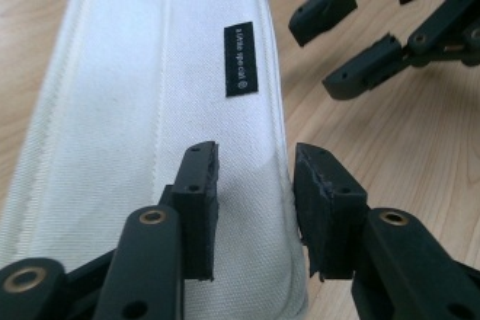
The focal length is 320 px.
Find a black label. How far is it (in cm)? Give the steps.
Pixel: (240, 63)
Endpoints: (226, 60), (255, 58)
Apparent size = √((255 - 226)² + (60 - 58)²) = 29 px
Real size ≈ 1.5 cm
Distance = focal length × real size / apparent size = 320 × 1.5 / 29 = 16.6 cm
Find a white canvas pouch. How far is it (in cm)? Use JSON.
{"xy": [134, 104], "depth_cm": 16.5}
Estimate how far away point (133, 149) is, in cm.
15.2
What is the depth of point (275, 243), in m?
0.101
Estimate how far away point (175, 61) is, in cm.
17.4
